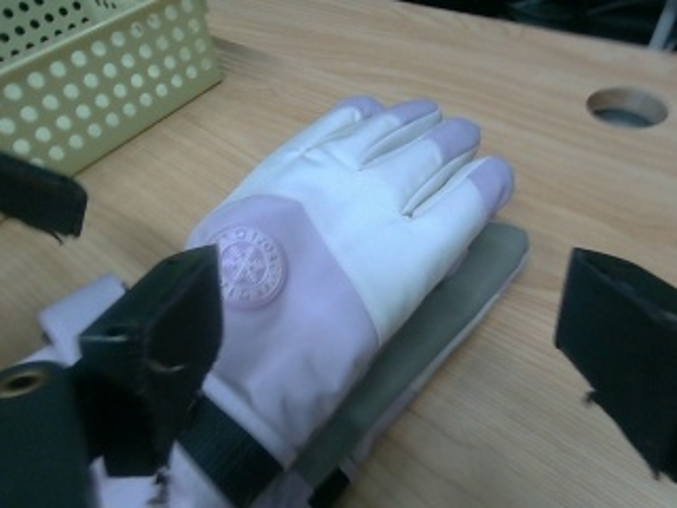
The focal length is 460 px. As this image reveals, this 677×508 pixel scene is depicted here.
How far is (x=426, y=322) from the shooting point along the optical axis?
0.194m

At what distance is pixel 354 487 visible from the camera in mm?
176

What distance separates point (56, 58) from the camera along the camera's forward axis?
283mm

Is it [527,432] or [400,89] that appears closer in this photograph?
[527,432]

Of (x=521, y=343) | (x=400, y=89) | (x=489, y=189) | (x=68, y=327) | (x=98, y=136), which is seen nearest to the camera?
(x=68, y=327)

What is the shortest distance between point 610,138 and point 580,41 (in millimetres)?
132

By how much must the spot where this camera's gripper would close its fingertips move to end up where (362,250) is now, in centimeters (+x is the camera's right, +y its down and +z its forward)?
(-0.2, -0.8, 5.0)

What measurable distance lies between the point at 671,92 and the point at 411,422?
29.9 centimetres

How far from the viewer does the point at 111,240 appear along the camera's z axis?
28.3 centimetres

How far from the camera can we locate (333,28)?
1.441 feet

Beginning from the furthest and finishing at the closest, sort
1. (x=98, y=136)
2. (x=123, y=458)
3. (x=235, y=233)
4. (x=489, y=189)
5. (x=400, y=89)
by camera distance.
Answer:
(x=400, y=89) > (x=98, y=136) > (x=489, y=189) > (x=235, y=233) > (x=123, y=458)

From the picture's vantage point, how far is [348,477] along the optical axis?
0.170 m

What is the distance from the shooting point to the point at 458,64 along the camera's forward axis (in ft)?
1.213

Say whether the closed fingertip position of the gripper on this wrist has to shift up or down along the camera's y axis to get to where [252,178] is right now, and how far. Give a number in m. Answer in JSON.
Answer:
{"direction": "up", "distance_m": 0.038}

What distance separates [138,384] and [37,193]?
148 mm

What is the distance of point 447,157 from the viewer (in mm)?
198

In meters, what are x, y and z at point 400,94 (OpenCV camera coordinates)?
(0.048, -0.123, 0.352)

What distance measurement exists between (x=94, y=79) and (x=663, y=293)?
13.48 inches

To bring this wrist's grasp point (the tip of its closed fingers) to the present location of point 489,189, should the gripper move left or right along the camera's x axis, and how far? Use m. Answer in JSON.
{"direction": "right", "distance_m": 0.050}

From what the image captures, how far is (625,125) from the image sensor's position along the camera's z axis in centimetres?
29.8

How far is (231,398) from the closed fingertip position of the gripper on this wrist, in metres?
0.055

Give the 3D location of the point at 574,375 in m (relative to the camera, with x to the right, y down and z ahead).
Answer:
(0.100, 0.052, 0.194)

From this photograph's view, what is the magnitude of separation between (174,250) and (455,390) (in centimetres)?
17.5

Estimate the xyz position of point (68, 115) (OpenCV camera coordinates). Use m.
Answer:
(-0.179, -0.092, 0.306)

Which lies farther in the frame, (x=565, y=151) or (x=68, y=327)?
(x=565, y=151)

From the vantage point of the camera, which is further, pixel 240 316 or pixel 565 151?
pixel 565 151

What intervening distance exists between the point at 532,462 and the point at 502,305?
7.2 cm
